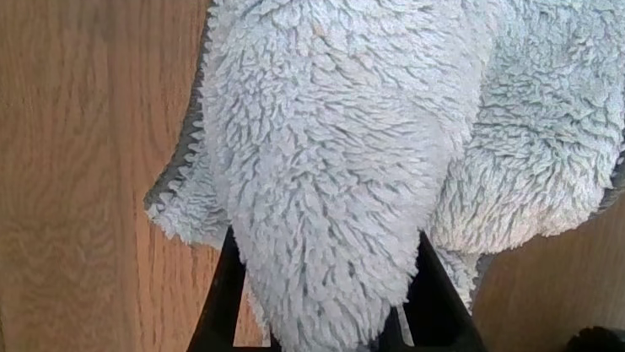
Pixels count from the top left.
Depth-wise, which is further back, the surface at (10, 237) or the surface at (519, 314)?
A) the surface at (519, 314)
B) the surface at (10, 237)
A) the surface at (519, 314)
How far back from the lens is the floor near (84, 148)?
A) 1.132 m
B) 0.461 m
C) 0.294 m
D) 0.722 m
B) 0.461 m
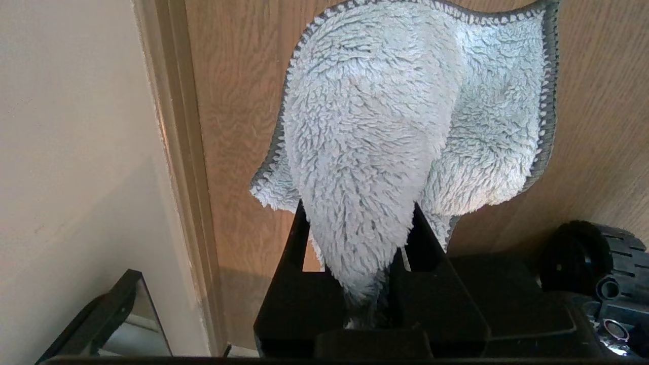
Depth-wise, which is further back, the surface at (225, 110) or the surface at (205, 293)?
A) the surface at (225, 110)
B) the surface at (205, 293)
B) the surface at (205, 293)
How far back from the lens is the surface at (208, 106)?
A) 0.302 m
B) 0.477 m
B) 0.477 m
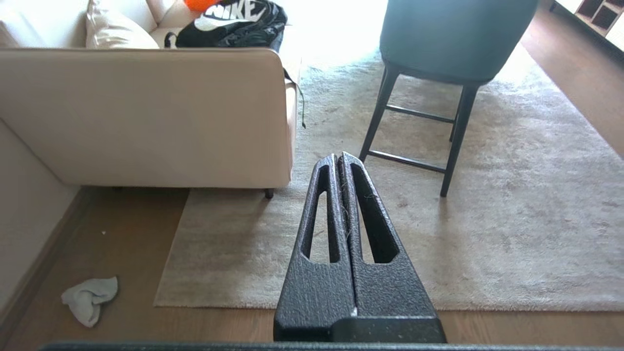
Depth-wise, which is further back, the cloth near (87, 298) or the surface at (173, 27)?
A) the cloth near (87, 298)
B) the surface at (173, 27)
B) the surface at (173, 27)
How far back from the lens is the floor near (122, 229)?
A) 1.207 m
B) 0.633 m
A) 1.207 m
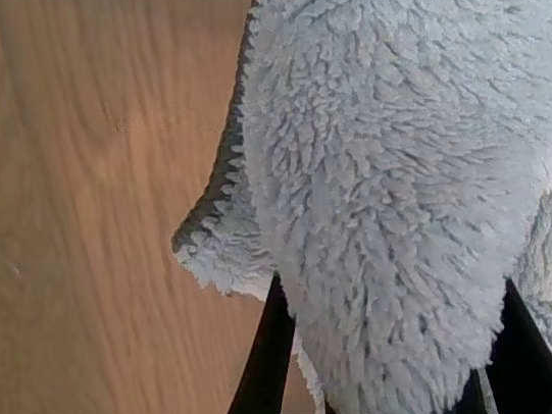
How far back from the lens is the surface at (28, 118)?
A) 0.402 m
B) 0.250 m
A) 0.402 m
